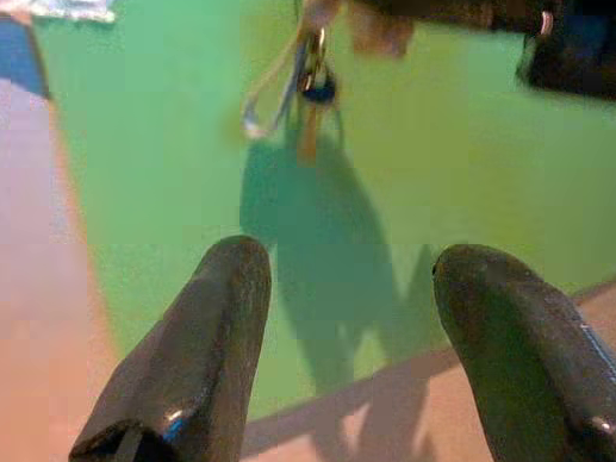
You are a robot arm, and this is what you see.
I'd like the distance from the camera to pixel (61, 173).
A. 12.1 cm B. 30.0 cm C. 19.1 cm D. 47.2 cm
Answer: C
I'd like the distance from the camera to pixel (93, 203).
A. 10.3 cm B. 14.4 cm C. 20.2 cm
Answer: C
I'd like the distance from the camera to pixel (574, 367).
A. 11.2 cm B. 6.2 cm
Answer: B
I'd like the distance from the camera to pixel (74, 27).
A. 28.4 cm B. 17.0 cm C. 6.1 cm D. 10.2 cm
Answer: B
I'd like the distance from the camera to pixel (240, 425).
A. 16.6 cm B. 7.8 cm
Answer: B
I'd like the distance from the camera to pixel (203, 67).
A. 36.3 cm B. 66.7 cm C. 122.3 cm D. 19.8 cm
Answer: D
